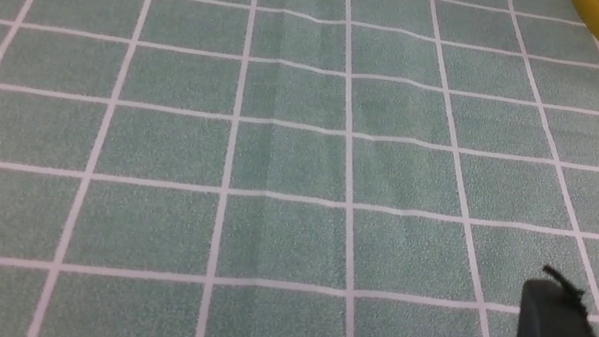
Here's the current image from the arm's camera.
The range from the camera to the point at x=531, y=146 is 30.6 cm.
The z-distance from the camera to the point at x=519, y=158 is 29.9 cm.
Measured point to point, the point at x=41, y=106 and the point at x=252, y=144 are 8.0 cm apart.
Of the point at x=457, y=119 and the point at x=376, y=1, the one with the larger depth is the point at x=376, y=1.
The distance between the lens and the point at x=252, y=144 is 27.8 cm.
